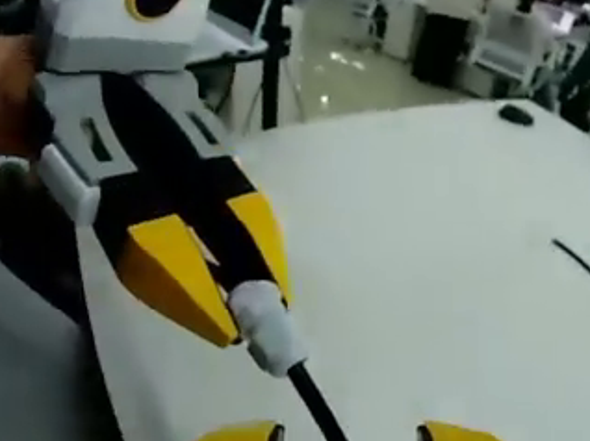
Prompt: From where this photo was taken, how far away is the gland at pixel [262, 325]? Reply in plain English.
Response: Approximately 11.4 centimetres.

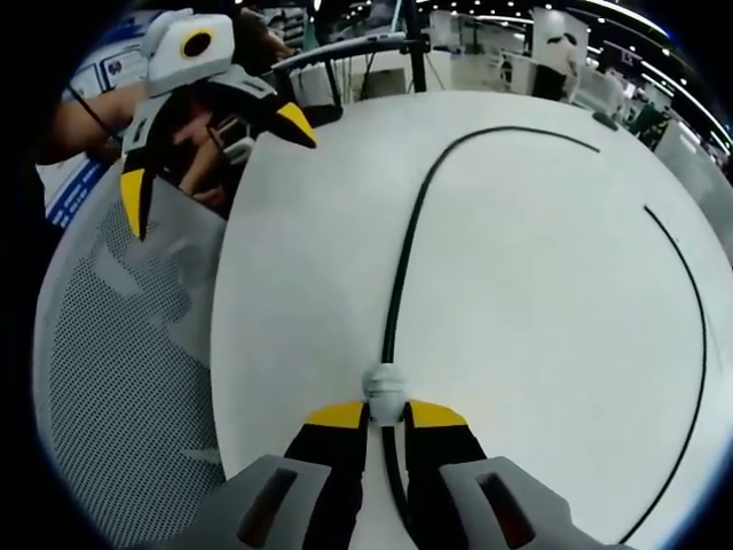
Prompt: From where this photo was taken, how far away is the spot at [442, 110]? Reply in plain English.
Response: Approximately 32.5 centimetres.

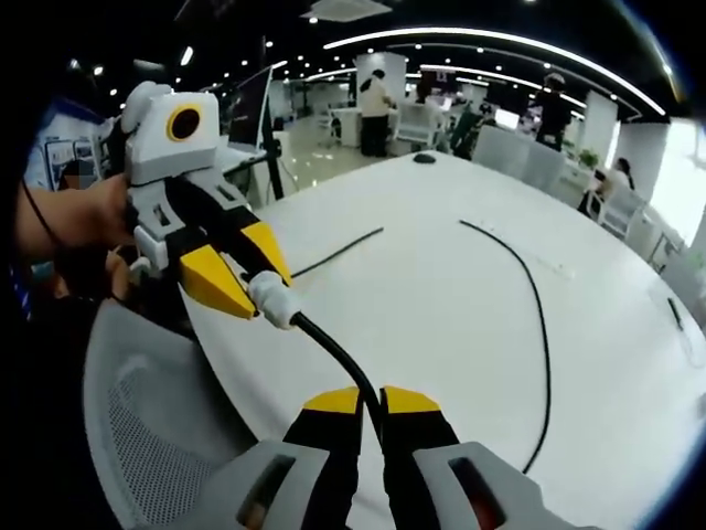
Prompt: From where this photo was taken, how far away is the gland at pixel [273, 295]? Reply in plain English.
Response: Approximately 10.9 centimetres.

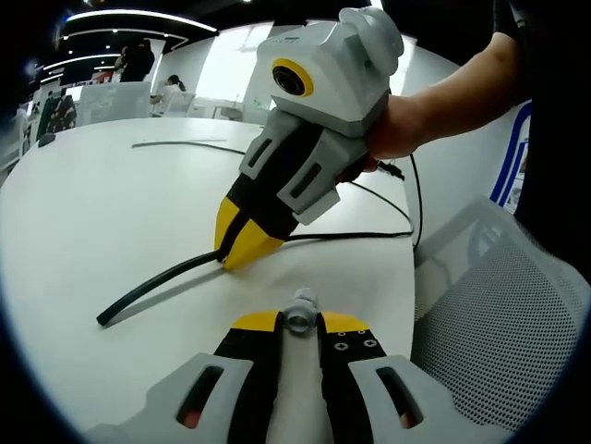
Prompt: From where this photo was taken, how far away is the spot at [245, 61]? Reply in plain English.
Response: Approximately 262.4 centimetres.

